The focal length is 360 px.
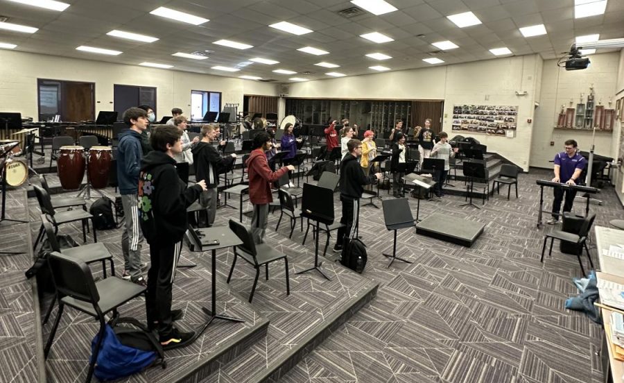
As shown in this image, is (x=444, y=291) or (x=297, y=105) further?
(x=297, y=105)

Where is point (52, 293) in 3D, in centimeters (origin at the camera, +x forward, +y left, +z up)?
(335, 239, -94)

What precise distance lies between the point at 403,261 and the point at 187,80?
1448cm

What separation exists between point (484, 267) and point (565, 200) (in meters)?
2.82

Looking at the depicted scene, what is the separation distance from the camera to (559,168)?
630cm

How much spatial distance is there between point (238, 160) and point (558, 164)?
793cm

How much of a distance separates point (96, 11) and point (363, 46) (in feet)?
21.2

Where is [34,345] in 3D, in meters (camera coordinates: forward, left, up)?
(2.47, 1.88, -1.05)

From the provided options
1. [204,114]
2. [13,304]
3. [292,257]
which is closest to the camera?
[13,304]

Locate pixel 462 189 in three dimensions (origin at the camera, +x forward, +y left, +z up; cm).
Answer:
(923, -381, 4)

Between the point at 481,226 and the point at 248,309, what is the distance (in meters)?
4.64

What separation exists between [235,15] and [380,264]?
5.80m

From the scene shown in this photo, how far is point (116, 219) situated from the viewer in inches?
219

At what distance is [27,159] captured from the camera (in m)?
8.60

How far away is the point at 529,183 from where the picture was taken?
11.0 m

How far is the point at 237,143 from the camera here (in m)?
14.0

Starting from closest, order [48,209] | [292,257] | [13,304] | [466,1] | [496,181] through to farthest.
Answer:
[13,304] → [48,209] → [292,257] → [466,1] → [496,181]

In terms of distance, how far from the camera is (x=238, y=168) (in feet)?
34.3

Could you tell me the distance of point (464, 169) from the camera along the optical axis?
27.3 ft

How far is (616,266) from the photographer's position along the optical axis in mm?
3293

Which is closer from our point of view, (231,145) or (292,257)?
(292,257)

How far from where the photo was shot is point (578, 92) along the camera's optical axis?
12.3 metres

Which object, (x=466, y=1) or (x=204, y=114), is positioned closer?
(x=466, y=1)
